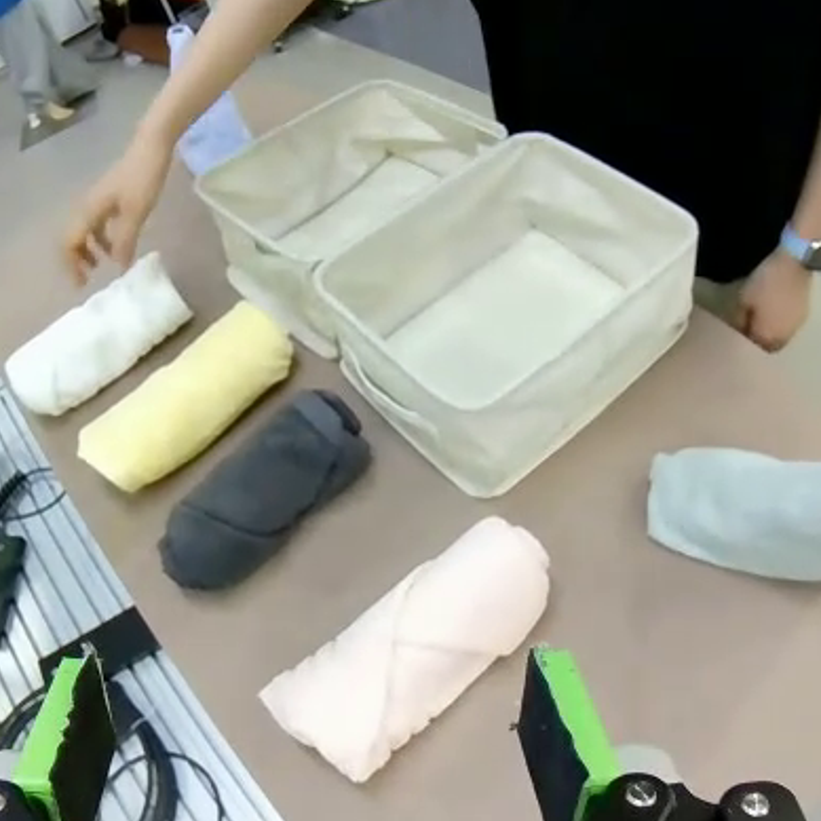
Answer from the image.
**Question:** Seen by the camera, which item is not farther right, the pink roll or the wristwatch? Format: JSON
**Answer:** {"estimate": "the pink roll"}

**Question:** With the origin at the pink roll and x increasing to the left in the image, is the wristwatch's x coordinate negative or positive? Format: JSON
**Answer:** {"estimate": "negative"}

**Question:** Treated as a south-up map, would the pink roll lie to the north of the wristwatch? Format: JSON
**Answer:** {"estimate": "yes"}

